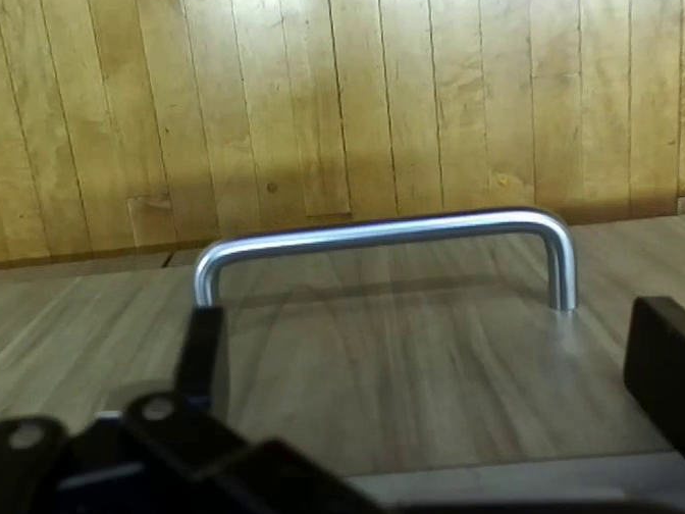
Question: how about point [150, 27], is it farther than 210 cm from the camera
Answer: No.

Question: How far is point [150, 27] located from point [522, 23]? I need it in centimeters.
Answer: 42.2 cm.

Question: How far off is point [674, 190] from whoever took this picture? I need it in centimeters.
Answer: 92.2 cm.

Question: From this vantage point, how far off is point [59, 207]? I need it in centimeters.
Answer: 91.1 cm.

